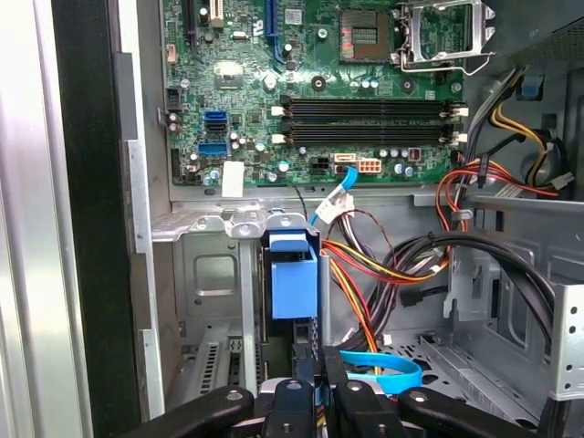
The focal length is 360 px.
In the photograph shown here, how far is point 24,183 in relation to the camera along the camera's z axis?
0.426ft

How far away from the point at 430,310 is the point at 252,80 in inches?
10.42

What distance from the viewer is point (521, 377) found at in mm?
254

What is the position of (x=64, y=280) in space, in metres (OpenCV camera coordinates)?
(-0.087, 0.022, 0.137)

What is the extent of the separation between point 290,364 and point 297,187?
168 millimetres

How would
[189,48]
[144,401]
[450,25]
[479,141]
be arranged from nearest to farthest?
[144,401] < [189,48] < [450,25] < [479,141]

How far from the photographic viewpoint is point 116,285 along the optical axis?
0.457 ft

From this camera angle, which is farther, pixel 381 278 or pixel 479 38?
pixel 479 38

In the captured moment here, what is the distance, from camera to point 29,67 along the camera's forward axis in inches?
4.96

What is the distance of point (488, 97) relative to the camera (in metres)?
0.320

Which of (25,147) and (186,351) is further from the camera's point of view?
(186,351)

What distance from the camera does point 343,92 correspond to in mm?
297

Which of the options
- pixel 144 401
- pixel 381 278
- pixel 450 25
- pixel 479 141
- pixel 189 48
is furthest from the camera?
pixel 479 141

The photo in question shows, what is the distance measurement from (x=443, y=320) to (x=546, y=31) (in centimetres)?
24.9

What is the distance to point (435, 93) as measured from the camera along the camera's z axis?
1.004 feet

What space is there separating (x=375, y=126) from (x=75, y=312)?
249mm

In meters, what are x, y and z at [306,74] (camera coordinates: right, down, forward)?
(0.011, -0.121, 0.292)

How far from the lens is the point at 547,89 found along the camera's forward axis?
1.072 feet

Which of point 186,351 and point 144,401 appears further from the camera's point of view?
point 186,351

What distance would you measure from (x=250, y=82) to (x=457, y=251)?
0.211 meters

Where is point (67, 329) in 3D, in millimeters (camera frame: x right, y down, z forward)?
(-87, 41, 138)

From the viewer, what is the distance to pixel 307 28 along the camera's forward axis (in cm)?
28.8

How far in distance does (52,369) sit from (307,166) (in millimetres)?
218
